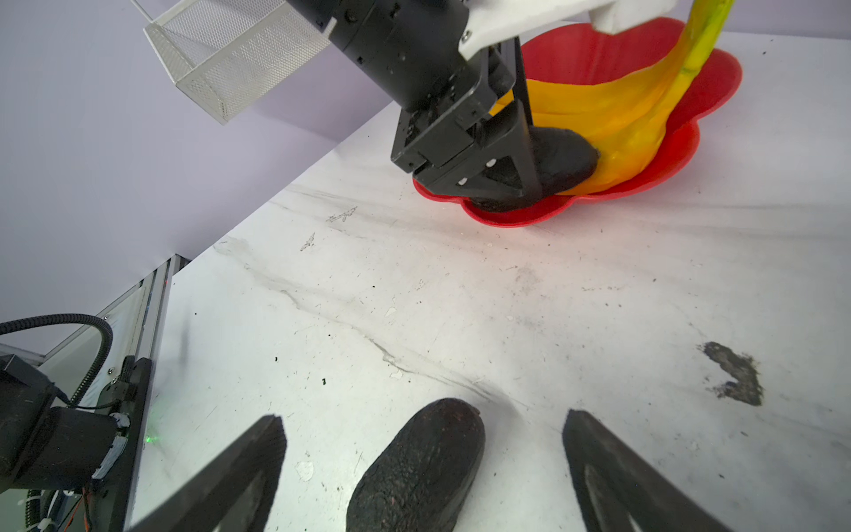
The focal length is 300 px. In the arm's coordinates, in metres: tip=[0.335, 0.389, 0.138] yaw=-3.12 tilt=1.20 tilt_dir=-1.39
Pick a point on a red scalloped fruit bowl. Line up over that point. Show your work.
Red scalloped fruit bowl: at (574, 56)
Where the gripper would land: (494, 474)
Gap right in the picture ≈ 0.150 m
Gap up in the picture ≈ 0.330 m
Picture right, in the arm's axes = (cos(yaw), sin(yaw)) = (cos(-3.12), sin(-3.12)) = (-1.000, -0.022)
Picture up, in the arm's axes = (-sin(yaw), cos(yaw)) = (0.022, -1.000)
Move = gap right × picture right + gap up × picture up = 0.150 × (-1.000, -0.022) + 0.330 × (0.022, -1.000) = (-0.143, -0.333) m
Target = tip + move = (0.335, 0.389) + (-0.143, -0.333) = (0.192, 0.056) m
Length of the move = √((-0.143)² + (-0.333)²) = 0.362 m
Lined up before moving (within 0.02 m)? 0.362 ≥ 0.02, so no
